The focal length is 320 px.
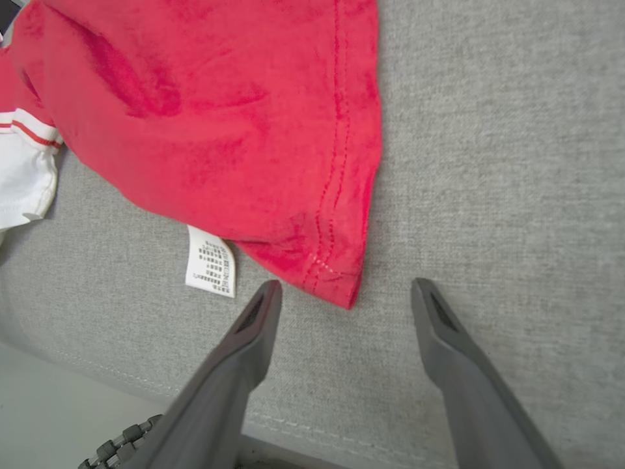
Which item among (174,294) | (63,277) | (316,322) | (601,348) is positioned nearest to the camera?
(601,348)

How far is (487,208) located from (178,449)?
9.0 cm

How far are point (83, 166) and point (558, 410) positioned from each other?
24.6 centimetres

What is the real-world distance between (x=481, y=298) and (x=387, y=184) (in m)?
0.044

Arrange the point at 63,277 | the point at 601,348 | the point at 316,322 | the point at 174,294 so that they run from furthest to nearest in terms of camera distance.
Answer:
the point at 63,277
the point at 174,294
the point at 316,322
the point at 601,348

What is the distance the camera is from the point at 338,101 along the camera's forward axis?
114 mm

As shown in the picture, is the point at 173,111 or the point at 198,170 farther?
the point at 173,111

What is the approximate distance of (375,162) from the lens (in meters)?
0.103

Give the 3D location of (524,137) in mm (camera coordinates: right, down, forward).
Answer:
(57, -26, 83)

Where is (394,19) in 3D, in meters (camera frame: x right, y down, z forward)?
(0.028, -0.073, 0.112)

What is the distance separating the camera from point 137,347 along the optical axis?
160 millimetres

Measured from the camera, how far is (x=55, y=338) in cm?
19.6

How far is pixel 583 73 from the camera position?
8.0 cm

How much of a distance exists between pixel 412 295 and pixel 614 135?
65 millimetres

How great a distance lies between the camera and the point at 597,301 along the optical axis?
0.232 feet

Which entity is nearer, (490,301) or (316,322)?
(490,301)

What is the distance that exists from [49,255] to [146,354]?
4.17 inches

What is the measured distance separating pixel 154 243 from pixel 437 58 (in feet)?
0.456

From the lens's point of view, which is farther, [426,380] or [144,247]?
[144,247]

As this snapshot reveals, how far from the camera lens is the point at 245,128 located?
129mm

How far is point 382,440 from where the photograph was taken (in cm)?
9.5

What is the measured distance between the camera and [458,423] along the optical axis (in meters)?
0.064

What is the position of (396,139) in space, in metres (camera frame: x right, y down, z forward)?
(0.027, -0.030, 0.102)
